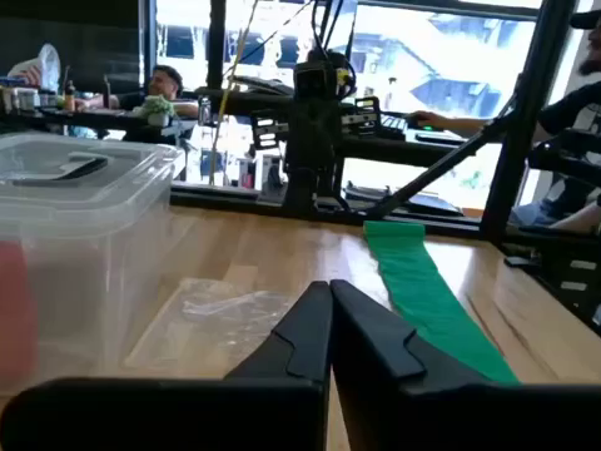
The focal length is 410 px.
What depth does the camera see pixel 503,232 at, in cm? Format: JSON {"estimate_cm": 77.8}
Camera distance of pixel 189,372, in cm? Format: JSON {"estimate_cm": 34.2}
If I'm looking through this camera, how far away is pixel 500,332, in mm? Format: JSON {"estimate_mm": 475}
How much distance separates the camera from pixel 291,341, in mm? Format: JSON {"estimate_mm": 69}
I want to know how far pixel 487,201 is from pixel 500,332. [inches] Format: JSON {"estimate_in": 14.1}
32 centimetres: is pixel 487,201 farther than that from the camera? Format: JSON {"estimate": true}
